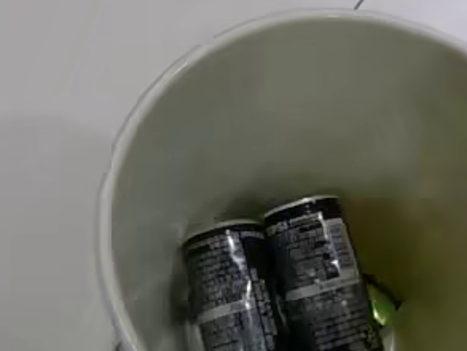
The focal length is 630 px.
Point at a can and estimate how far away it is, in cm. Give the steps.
Pixel: (329, 310)
Edges: (281, 297), (360, 273)
Size in the image = sqrt((360 - 281)^2 + (297 - 273)^2) = 83 px
Real size ≈ 4.6 cm
Distance = focal length * real size / size in the image = 630 * 4.6 / 83 = 34.9 cm
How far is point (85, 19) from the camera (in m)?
0.550
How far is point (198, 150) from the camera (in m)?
0.326
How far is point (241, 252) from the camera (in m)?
0.348
